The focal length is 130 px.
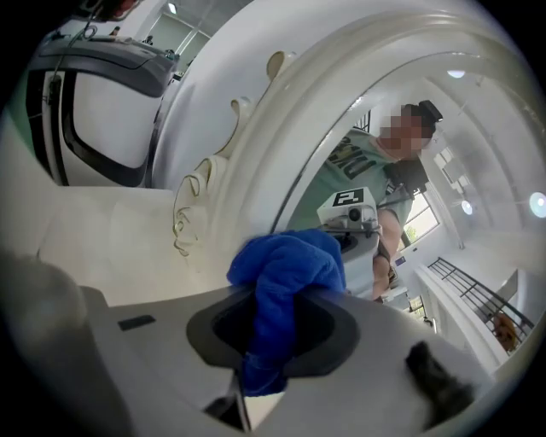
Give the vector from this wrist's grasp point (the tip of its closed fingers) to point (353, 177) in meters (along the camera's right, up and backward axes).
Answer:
(0.325, 0.220, -0.358)

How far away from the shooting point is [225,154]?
12.3cm

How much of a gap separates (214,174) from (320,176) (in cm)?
48.7

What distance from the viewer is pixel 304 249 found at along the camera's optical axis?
0.090 m

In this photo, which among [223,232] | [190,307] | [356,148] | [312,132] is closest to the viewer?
[190,307]

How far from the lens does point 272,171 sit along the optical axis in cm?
8.4

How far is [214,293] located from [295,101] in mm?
135

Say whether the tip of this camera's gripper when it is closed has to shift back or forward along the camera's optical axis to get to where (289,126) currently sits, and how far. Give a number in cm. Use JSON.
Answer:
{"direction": "back", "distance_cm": 3.6}

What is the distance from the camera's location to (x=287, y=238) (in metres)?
0.096

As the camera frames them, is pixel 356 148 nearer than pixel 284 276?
No

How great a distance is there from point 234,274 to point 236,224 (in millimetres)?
41

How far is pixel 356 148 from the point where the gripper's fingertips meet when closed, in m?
0.611

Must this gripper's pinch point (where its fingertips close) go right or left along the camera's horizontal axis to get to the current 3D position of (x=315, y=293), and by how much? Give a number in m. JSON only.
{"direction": "right", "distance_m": 0.034}

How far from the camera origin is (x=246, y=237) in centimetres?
10.0

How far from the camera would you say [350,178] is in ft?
1.542

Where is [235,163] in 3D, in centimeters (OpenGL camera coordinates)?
(-3.1, 4.3, -9.5)

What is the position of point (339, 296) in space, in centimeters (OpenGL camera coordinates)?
(4.2, -5.1, -7.1)

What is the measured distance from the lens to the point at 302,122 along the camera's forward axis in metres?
0.071

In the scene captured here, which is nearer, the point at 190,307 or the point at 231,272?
the point at 190,307

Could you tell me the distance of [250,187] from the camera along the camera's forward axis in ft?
0.287

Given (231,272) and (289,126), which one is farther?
(231,272)

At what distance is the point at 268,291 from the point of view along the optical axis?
3.25 inches

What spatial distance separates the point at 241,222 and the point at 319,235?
6.4cm

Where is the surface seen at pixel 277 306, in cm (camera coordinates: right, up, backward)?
(0.2, -6.3, -8.0)

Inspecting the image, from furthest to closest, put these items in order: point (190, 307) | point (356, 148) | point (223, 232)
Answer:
point (356, 148)
point (223, 232)
point (190, 307)

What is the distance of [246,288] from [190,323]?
4.7 centimetres
